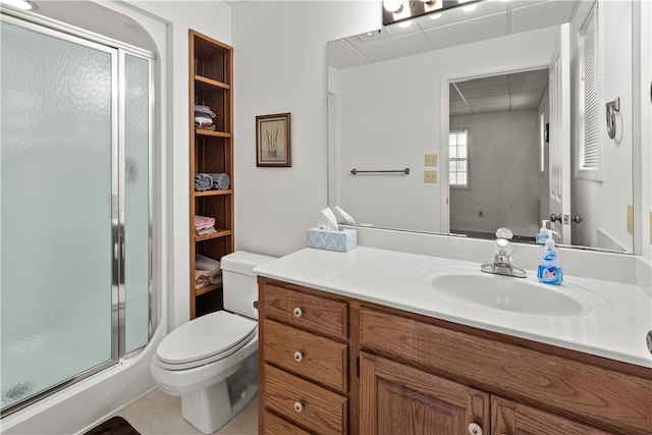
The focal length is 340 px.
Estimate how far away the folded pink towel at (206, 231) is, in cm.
221.5
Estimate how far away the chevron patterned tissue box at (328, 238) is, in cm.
170.8
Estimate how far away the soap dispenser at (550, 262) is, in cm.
118.3
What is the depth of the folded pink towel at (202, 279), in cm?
218.4
